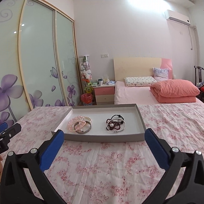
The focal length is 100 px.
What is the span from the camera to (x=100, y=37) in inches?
76.46

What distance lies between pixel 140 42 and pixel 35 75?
2.21 m

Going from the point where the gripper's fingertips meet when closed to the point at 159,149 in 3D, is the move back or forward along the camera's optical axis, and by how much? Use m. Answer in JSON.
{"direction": "back", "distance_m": 0.062}

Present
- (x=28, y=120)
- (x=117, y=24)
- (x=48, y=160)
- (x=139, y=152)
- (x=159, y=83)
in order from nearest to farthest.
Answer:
1. (x=48, y=160)
2. (x=139, y=152)
3. (x=28, y=120)
4. (x=159, y=83)
5. (x=117, y=24)

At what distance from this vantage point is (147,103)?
1.14 meters

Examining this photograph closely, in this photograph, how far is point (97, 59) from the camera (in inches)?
85.19

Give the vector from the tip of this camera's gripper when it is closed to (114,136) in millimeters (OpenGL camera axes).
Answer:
(32, -62, -136)

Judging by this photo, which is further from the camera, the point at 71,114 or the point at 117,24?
the point at 117,24

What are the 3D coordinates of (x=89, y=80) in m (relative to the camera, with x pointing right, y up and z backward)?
(-0.285, 0.514, -2.215)

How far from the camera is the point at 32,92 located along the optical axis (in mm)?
961

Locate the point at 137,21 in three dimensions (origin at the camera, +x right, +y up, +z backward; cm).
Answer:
(83.5, 194.1, -162.2)

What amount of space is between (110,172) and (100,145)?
0.325 feet

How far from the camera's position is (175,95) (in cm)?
95.5

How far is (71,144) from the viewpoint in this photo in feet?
0.94

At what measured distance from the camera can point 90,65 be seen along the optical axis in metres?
2.25

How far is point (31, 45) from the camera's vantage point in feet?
2.73

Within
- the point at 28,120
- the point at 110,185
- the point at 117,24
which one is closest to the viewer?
the point at 110,185

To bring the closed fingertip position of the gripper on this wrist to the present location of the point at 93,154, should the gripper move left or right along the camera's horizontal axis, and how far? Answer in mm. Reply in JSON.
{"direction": "left", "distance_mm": 29}

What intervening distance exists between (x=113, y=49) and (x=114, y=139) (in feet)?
7.26

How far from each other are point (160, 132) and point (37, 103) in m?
1.29

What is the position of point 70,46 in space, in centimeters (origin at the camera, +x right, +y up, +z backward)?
(-72.1, 124.6, -183.5)

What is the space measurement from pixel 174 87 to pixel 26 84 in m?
1.80

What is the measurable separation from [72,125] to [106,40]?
87.60 inches

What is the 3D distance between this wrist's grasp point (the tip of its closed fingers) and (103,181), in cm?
14.9

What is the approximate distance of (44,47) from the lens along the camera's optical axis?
110.2 centimetres

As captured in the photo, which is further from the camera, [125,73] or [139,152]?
[125,73]

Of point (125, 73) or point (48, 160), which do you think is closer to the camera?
point (48, 160)
